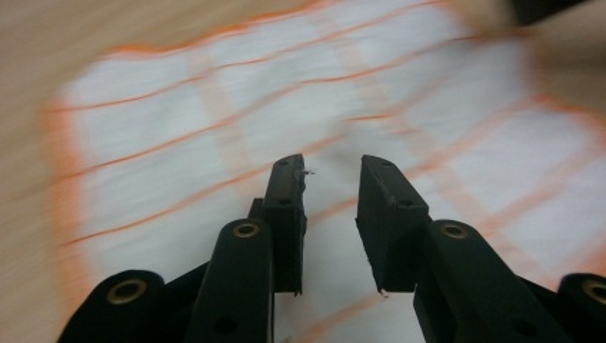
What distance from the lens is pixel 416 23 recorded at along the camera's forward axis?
9.09 inches

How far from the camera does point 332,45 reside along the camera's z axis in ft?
0.73

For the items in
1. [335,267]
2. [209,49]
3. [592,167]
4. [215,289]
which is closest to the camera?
[215,289]

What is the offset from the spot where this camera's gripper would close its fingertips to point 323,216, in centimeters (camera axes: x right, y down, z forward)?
(0.1, 1.5, 4.4)

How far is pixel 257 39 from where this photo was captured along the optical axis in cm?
22.7

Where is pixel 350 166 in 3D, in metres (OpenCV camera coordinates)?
(0.026, -0.003, 0.170)

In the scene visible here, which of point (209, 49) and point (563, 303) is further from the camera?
point (209, 49)

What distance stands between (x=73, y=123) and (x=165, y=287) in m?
0.18

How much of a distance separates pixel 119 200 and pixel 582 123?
26.7 centimetres

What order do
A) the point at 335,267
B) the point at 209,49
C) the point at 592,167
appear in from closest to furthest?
the point at 335,267 < the point at 592,167 < the point at 209,49

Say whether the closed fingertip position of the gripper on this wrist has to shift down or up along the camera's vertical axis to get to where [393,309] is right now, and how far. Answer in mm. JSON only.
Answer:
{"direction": "down", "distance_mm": 53}

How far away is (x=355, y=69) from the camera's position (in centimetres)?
20.8

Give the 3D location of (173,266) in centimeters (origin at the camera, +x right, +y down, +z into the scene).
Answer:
(-6.2, 4.5, 14.7)

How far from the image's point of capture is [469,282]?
5.7cm

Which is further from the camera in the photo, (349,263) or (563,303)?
(349,263)

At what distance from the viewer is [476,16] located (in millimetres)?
234

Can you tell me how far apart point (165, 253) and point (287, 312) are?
6.6 centimetres

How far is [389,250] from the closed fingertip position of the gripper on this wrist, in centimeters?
3.9

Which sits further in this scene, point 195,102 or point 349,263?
point 195,102

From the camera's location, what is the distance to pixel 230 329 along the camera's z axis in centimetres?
5.0

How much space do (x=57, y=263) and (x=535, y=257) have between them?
0.747 ft

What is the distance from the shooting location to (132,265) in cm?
14.8

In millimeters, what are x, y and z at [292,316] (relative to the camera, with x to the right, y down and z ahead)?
(-5, 63, 135)

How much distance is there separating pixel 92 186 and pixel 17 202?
39 millimetres

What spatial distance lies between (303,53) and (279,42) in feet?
0.07

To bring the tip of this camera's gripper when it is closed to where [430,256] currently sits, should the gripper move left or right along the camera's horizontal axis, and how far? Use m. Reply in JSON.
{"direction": "right", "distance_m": 0.019}

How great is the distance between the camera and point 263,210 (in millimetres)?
77
